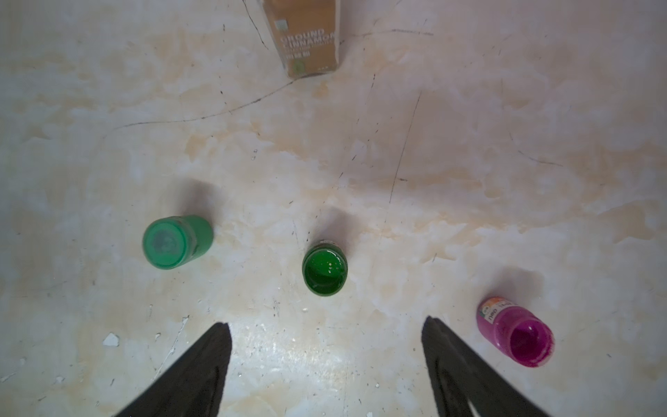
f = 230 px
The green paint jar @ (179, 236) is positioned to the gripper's left.
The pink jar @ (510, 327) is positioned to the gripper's right.
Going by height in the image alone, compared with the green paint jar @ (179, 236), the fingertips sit lower.
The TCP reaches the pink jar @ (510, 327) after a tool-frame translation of 12.3 centimeters to the right, 5.2 centimeters down and 4.2 centimeters forward.
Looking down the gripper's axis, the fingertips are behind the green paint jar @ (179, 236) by 6.8 centimeters.
